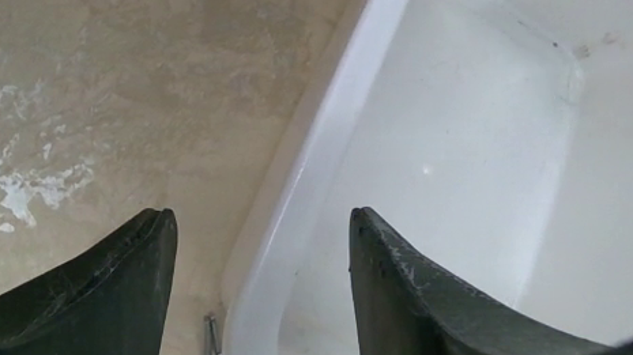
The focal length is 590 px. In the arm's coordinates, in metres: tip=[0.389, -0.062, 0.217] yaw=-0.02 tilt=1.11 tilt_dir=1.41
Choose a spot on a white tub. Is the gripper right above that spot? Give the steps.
White tub: pixel (580, 109)
Where the gripper would land: (181, 247)
Error right in the picture ≈ 0.285 m
Error up in the picture ≈ 0.103 m
Picture right, in the arm's axes = (cos(yaw), sin(yaw)) = (cos(-0.02), sin(-0.02)) = (1.000, -0.020)
Picture up, in the arm's axes = (-sin(yaw), cos(yaw)) = (0.020, 1.000)
Move = error right * picture right + error up * picture up = 0.285 * (1.000, -0.020) + 0.103 * (0.020, 1.000) = (0.287, 0.097) m
Goal = tip + move = (0.389, -0.062) + (0.287, 0.097) = (0.676, 0.035) m
Length of the move = sqrt(0.287^2 + 0.097^2) = 0.303 m
Lined up (within 0.02 m)? 0.303 >= 0.02, so no
